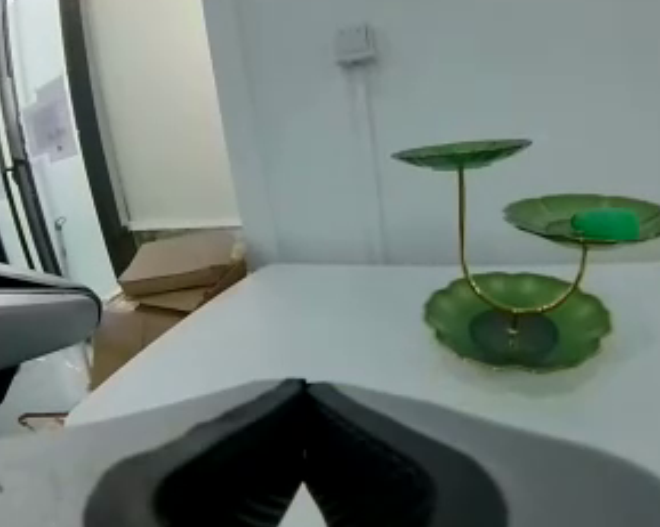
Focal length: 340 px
The camera depth at the stand @ <517, 331> is 45 centimeters.
The camera depth at point <275, 416> is 9 centimeters.
The camera depth at point <275, 213> is 89 centimeters.
The camera depth at point <131, 238> is 151 centimeters.
The camera depth at point <432, 313> is 49 centimeters.
The camera depth at point <282, 90> is 75 centimeters.
